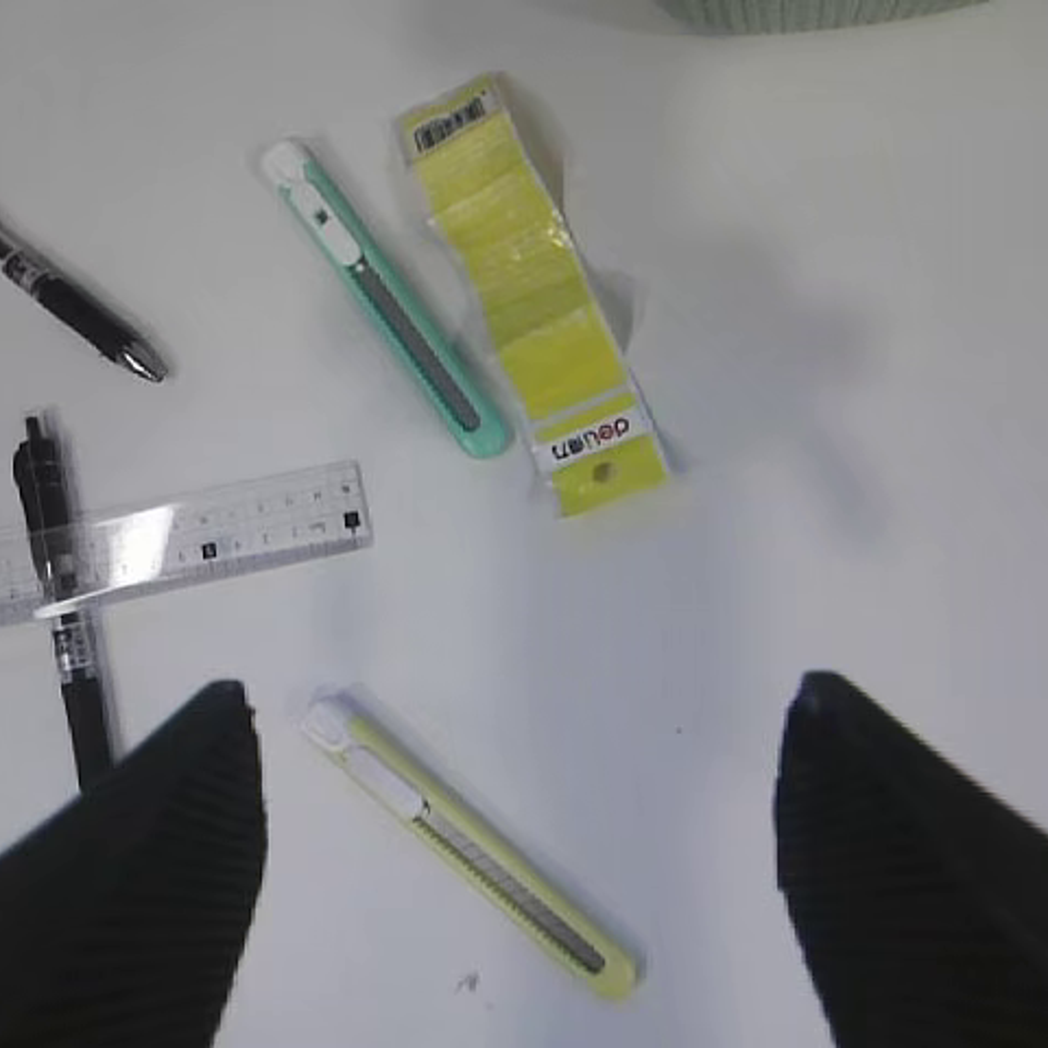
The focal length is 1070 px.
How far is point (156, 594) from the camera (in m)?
0.370
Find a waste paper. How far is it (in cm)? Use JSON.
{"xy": [529, 306], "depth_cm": 33.7}
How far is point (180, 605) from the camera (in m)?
0.368
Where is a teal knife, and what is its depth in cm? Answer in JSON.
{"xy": [383, 295], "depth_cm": 35.0}
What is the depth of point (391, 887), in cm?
34.4
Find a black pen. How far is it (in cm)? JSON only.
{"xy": [60, 612], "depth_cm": 37.0}
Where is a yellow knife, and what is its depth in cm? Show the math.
Position in the image: (474, 848)
Endpoints: (312, 704), (630, 990)
Size in pixels = sqrt((630 - 312)**2 + (990 - 704)**2) = 428 px
Physical size ~ 12.9 cm
Distance = focal length * physical size / size in pixels = 1070 * 12.9 / 428 = 32.2 cm
